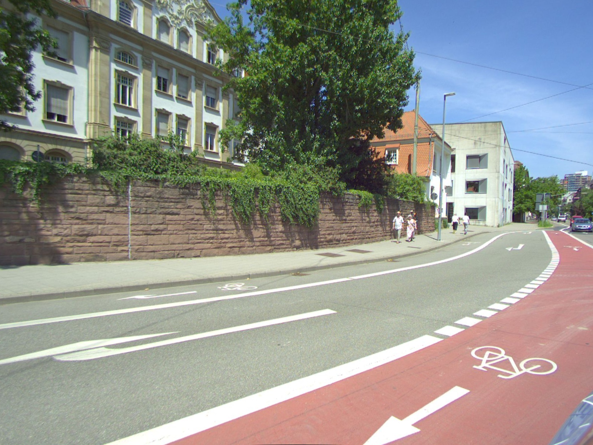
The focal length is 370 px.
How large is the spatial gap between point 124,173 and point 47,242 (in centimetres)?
256

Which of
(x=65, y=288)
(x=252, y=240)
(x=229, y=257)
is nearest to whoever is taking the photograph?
(x=65, y=288)

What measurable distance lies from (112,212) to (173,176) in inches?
76.6

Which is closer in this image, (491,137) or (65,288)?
(65,288)

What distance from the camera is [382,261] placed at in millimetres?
12980

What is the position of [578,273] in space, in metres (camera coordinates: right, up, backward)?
(7.79, -1.36, -10.13)

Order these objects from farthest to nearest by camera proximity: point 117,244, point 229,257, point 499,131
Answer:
point 499,131
point 229,257
point 117,244

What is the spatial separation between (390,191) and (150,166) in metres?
15.8

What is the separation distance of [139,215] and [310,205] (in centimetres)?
620

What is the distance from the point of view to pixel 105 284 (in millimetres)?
7549

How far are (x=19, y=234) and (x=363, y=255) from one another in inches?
409

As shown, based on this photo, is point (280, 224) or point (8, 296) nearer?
point (8, 296)

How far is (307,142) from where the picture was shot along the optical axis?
64.5ft

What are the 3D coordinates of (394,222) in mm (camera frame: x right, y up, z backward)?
(5236, 6, -19688)

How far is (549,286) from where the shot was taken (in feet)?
26.9

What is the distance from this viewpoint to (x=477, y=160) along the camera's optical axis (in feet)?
165

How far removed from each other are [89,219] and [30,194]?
1428mm

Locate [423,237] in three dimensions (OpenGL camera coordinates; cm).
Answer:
(780, -92, -2260)

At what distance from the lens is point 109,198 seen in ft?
33.7

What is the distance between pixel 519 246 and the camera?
18788 mm

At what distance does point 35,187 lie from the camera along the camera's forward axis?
9.34 meters

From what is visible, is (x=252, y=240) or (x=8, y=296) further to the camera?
(x=252, y=240)

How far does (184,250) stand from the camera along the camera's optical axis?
1148cm
